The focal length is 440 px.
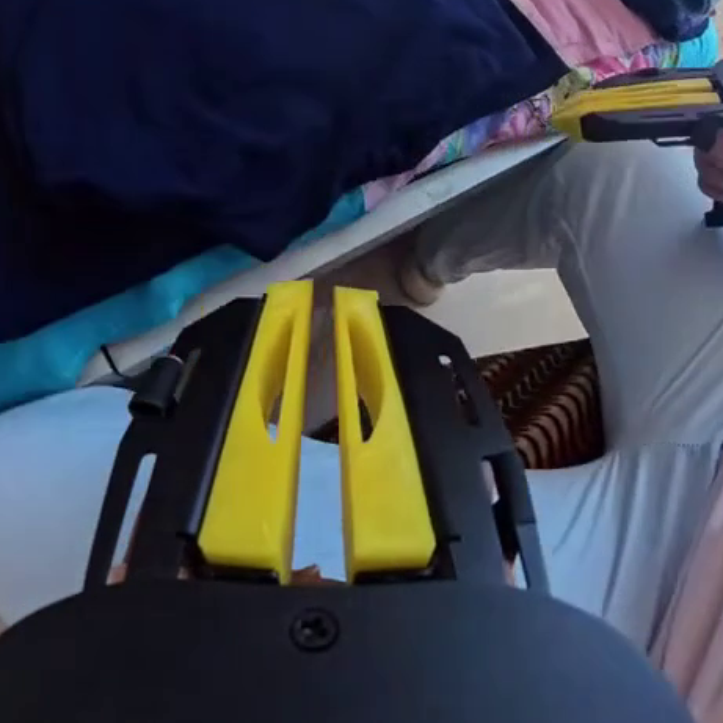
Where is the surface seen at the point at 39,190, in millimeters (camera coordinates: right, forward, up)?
(-166, 177, 82)

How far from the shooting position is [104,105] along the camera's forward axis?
18.5cm

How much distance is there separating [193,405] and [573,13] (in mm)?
586

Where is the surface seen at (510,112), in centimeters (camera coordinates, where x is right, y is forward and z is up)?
(14.4, 35.6, 22.7)

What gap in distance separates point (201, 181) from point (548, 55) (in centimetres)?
35.0

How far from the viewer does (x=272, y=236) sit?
257 millimetres

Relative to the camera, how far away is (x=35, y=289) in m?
0.188

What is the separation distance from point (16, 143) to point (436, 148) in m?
0.298

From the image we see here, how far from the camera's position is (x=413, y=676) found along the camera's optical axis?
4.9 cm

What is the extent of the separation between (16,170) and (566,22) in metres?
0.554

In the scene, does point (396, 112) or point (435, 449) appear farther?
point (396, 112)

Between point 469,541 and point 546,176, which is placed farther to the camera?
point 546,176

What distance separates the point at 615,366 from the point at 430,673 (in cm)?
35.5

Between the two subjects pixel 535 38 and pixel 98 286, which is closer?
pixel 98 286

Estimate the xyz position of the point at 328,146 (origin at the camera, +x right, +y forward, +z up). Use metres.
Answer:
(-0.020, 0.258, 0.136)

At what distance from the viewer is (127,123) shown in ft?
0.632

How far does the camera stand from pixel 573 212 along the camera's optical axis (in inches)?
17.41

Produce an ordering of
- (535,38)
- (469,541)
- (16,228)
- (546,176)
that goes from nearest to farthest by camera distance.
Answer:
(469,541)
(16,228)
(535,38)
(546,176)

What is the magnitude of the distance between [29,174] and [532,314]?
1067mm

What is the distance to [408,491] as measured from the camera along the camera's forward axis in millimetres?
75

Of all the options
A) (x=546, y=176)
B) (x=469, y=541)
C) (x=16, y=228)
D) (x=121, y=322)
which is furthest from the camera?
(x=546, y=176)

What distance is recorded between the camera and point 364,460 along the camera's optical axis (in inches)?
3.10

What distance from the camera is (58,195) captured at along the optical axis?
0.576 ft
